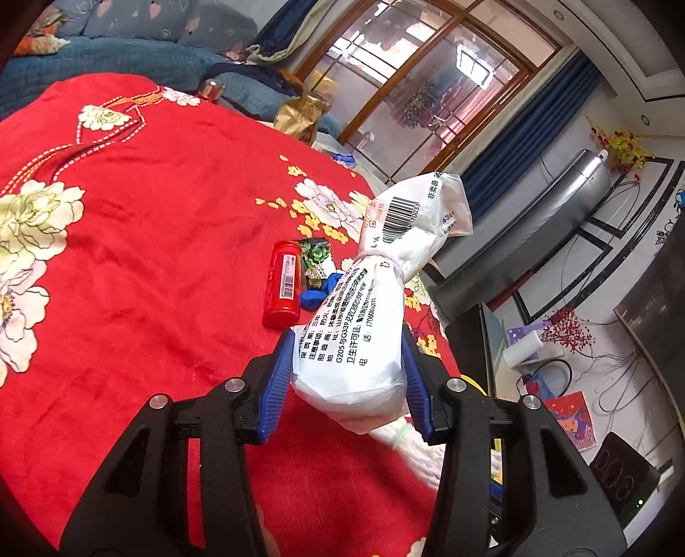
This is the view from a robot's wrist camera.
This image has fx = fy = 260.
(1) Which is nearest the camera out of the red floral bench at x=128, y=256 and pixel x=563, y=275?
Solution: the red floral bench at x=128, y=256
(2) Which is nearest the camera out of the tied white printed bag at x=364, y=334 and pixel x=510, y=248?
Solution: the tied white printed bag at x=364, y=334
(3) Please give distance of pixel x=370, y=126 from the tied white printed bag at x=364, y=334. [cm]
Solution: The distance is about 251.7 cm.
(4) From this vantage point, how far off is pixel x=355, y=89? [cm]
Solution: 205.0 cm or so.
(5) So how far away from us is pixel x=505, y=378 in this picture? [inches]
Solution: That's 34.5 in.
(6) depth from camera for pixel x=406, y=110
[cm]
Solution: 203.2 cm, roughly.
